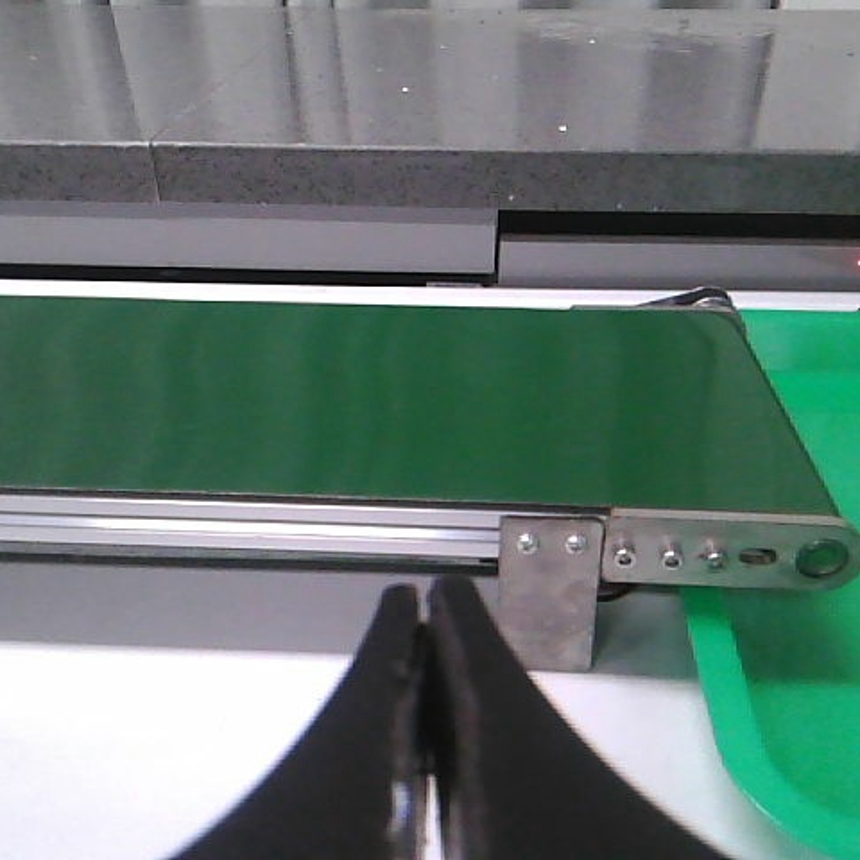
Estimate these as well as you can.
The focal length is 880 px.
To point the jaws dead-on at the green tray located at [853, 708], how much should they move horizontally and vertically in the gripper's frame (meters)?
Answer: right: 0.142 m; down: 0.130 m
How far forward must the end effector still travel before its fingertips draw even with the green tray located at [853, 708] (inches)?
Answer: roughly 5.9 in
